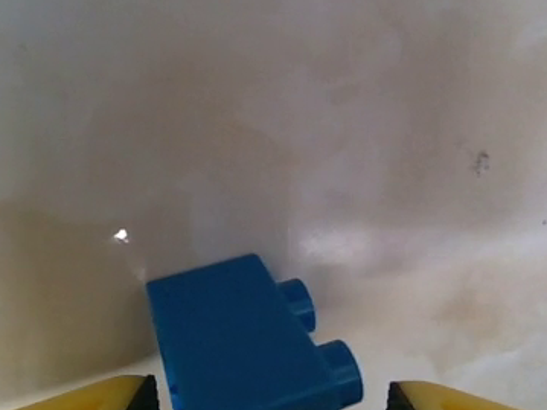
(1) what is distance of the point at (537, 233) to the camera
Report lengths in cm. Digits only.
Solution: 12.5
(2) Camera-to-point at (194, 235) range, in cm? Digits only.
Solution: 9.5
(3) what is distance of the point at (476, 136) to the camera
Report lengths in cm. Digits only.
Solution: 10.6
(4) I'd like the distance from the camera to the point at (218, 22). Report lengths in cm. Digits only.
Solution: 8.1
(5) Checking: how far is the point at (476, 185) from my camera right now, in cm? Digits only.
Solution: 11.2
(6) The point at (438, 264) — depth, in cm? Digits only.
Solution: 11.8
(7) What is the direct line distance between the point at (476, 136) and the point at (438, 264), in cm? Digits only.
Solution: 2.7
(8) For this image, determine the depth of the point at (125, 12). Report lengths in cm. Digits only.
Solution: 7.6
